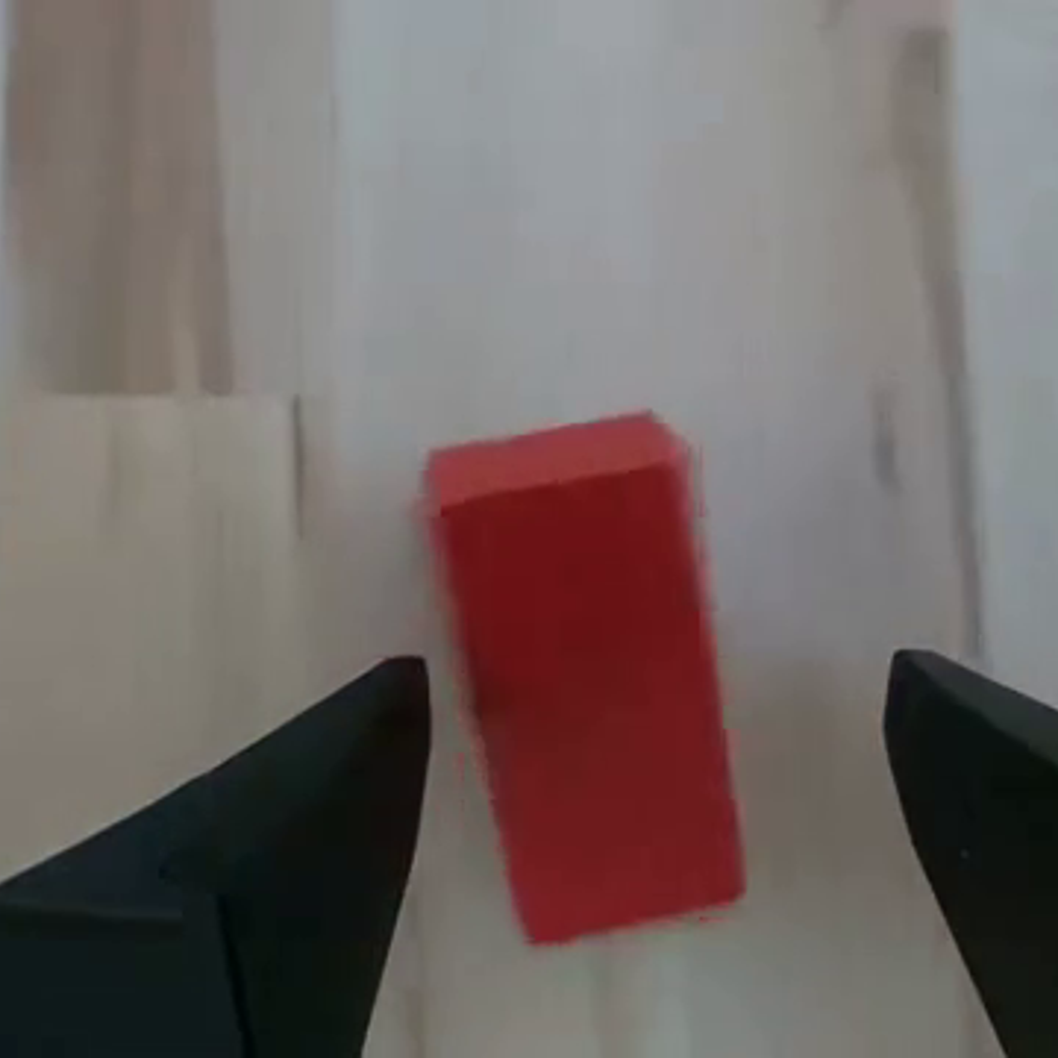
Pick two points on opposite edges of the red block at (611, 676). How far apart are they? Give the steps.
True span ≈ 2.6 cm
Edge pixels: (470, 700), (714, 659)
Span in the image = √((714 - 470)² + (700 - 659)²) = 247 px
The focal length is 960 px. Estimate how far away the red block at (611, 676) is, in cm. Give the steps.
Depth = focal length × true span / span in the image = 960 × 2.6 / 247 = 10.1 cm
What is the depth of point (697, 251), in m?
0.125
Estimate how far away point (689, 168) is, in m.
0.127
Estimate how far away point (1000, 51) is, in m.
0.133
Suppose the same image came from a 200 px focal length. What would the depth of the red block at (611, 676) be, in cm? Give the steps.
Depth = focal length × true span / span in the image = 200 × 2.6 / 247 = 2.1 cm
